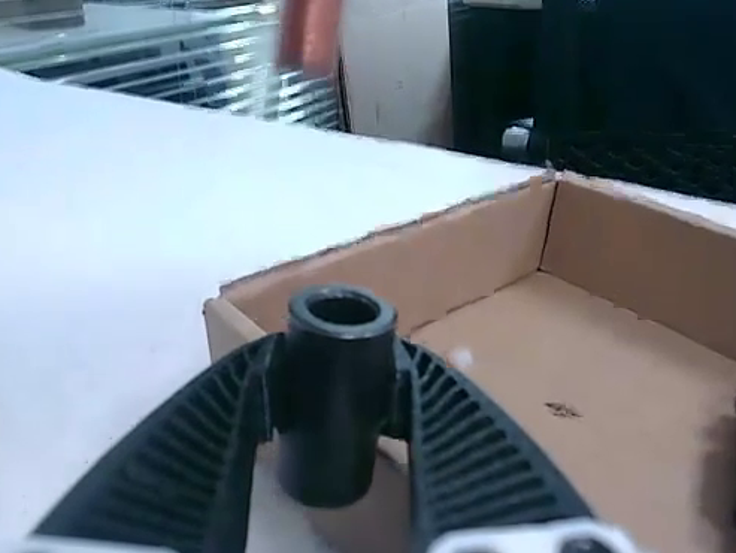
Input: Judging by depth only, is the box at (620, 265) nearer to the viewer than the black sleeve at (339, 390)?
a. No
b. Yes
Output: a
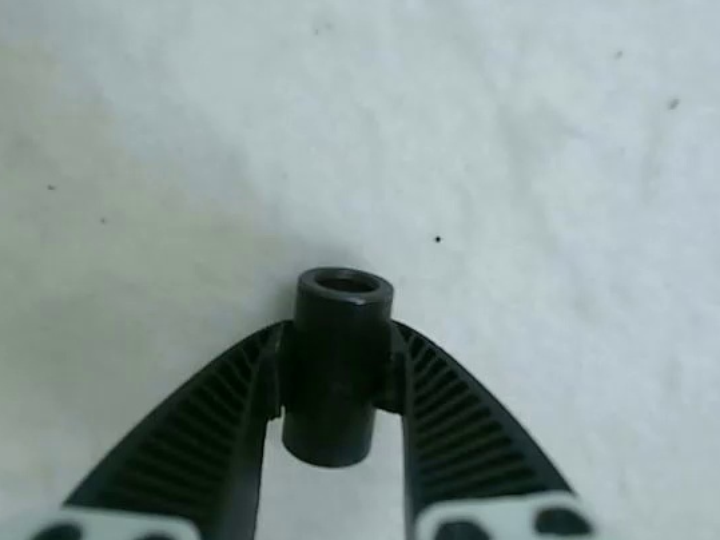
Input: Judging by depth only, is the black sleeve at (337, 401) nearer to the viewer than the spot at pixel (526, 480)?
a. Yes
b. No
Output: b
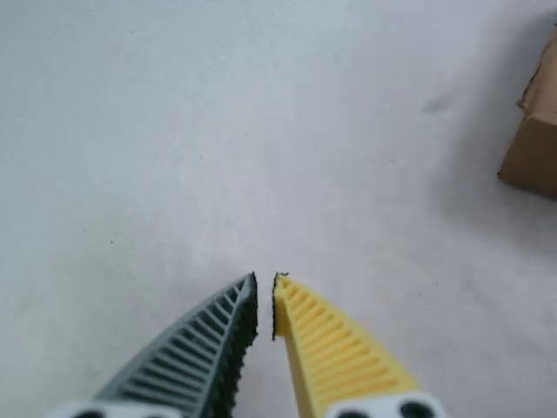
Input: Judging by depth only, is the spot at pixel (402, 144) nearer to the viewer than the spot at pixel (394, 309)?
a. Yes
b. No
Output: b
